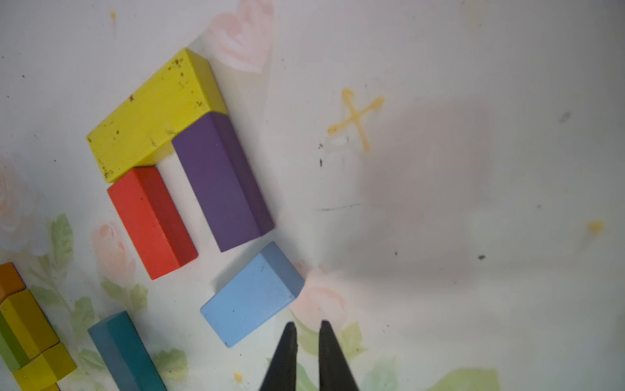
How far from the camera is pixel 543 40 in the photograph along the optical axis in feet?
0.239

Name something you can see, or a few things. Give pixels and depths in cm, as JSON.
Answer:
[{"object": "yellow block", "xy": [152, 115], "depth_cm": 11.2}, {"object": "purple block", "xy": [220, 182], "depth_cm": 10.7}, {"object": "red block", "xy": [149, 220], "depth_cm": 12.8}, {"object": "light blue block", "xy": [250, 294], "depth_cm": 11.6}]

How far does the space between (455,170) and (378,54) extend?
5.3 cm

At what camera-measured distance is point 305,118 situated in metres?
0.102

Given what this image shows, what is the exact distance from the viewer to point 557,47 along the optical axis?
7.2cm

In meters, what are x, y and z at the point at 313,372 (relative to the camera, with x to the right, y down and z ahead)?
(0.004, 0.095, 0.130)

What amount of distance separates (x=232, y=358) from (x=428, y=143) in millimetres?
170

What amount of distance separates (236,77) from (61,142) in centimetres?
15.7

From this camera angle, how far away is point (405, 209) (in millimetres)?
97

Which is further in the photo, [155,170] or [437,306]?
[155,170]

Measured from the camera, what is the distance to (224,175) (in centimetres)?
10.5

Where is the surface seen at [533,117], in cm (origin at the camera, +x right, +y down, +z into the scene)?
(8.0, -2.8, 7.8)

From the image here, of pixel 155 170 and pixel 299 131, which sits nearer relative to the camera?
pixel 299 131

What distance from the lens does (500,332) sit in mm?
94

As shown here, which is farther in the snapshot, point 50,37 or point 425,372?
point 50,37

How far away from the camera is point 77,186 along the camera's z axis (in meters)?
0.166

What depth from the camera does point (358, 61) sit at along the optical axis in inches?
3.58

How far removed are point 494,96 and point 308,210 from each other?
8.5cm
